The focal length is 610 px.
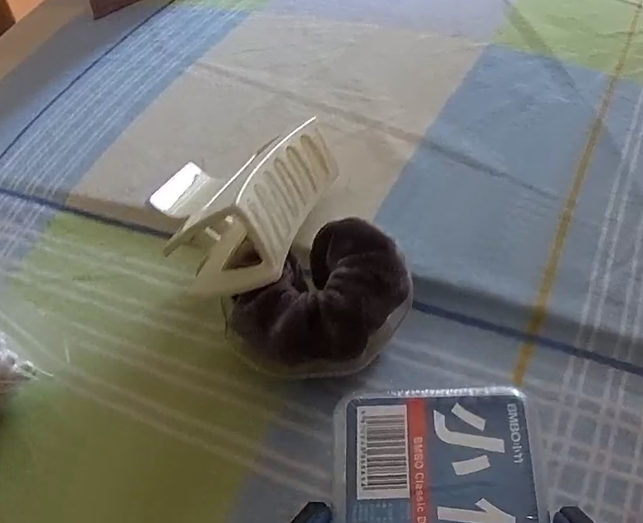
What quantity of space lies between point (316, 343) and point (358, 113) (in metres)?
0.14

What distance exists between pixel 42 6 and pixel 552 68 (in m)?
0.39

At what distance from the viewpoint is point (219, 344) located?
0.22m

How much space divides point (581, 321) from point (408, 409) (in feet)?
0.32

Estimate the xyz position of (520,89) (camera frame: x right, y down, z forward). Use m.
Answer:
(0.095, -0.088, 0.287)

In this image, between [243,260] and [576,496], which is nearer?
[576,496]

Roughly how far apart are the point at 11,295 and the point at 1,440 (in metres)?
0.07

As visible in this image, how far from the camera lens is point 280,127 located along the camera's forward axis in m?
0.28

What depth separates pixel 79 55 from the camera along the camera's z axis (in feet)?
1.21

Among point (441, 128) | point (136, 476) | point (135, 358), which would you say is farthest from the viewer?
point (441, 128)

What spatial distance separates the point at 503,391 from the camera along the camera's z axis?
137 millimetres

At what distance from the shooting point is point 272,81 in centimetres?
31.2

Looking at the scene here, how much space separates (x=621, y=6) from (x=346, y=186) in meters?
0.24

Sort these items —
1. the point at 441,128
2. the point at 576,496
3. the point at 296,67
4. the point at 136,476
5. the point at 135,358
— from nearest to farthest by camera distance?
1. the point at 576,496
2. the point at 136,476
3. the point at 135,358
4. the point at 441,128
5. the point at 296,67

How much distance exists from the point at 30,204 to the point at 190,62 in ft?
0.39

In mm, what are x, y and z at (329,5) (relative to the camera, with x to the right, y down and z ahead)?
(-1, -160, 361)

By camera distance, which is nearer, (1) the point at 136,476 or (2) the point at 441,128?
(1) the point at 136,476

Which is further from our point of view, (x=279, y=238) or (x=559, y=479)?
(x=279, y=238)

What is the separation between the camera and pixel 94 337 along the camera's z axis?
22.6 centimetres

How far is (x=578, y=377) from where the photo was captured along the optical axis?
18.8cm

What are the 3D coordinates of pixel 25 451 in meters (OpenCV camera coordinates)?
(-0.110, 0.062, 0.198)

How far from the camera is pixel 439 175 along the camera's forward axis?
0.828 ft

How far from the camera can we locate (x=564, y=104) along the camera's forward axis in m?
0.28
